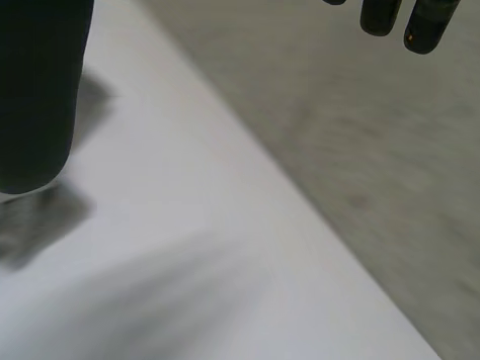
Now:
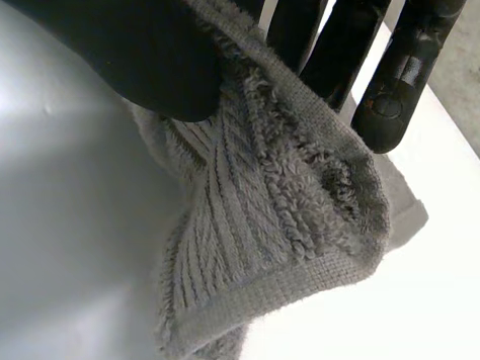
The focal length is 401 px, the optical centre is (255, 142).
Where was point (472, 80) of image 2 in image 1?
[351, 206]
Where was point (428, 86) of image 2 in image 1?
[317, 213]
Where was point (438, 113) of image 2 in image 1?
[327, 241]
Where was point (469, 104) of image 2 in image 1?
[353, 228]
